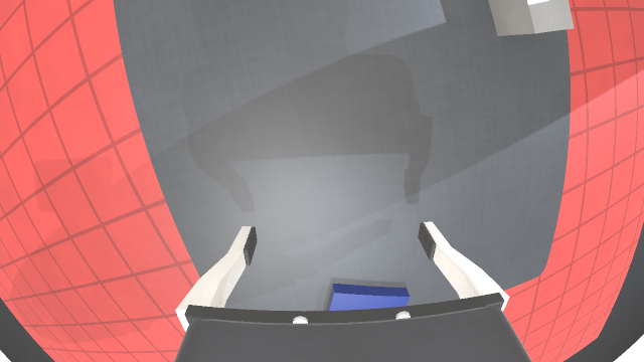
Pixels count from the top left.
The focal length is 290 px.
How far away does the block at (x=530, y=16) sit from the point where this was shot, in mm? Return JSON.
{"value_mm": 103}
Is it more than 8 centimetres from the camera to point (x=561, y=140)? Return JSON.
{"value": true}
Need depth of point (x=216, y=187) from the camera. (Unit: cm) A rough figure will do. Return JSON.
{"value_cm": 16}
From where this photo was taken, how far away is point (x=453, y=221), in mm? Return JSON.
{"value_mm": 182}
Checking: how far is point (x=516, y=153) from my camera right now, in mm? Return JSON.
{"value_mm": 166}
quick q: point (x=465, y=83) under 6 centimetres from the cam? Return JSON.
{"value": false}
